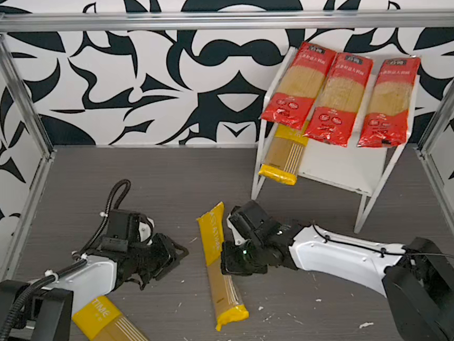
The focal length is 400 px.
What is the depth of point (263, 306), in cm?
91.7
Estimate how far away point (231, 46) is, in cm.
103.7
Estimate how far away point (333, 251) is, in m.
0.598
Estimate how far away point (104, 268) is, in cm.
64.4
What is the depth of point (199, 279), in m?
0.955
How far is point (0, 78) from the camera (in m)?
1.050
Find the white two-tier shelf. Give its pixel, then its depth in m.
(360, 171), 0.964 m
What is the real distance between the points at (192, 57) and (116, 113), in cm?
30.1
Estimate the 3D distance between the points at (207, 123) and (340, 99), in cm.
49.6
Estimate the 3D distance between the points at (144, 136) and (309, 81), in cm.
57.5
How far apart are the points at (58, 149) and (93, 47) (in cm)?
37.8
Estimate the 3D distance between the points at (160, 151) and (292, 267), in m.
0.729
